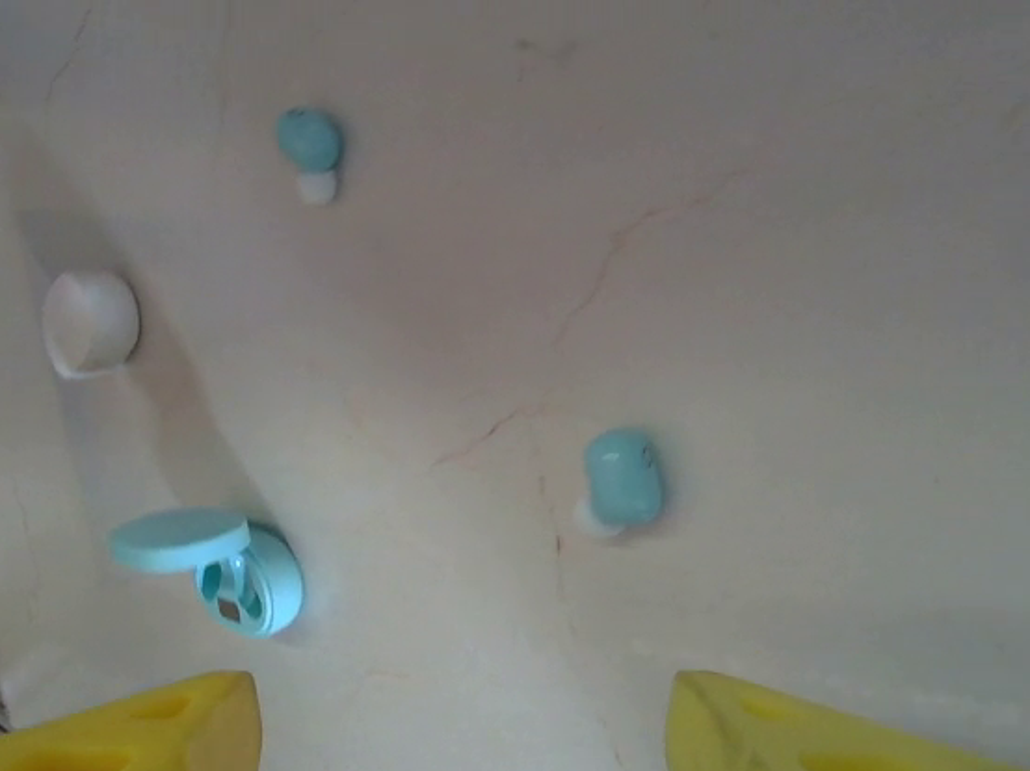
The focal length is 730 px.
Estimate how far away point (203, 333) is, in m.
0.290
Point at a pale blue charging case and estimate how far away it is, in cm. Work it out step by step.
Location: (244, 567)
Opposite edges: (145, 516), (300, 609)
Span in the image = sqrt((300 - 145)^2 + (609 - 516)^2) = 181 px
Physical span ≈ 6.7 cm
Depth = focal length * physical span / span in the image = 730 * 6.7 / 181 = 27.0 cm
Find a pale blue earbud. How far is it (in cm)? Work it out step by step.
Location: (305, 130)
Opposite edges: (310, 108), (310, 203)
Span in the image = 203 - 108 = 95 px
Physical span ≈ 2.6 cm
Depth = focal length * physical span / span in the image = 730 * 2.6 / 95 = 20.0 cm
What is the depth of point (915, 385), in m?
0.126
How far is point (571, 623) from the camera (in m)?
0.189
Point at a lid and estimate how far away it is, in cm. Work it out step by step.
Location: (179, 539)
Opposite edges: (109, 550), (247, 530)
Span in the image = sqrt((247 - 109)^2 + (550 - 530)^2) = 139 px
Physical span ≈ 4.8 cm
Depth = focal length * physical span / span in the image = 730 * 4.8 / 139 = 25.2 cm
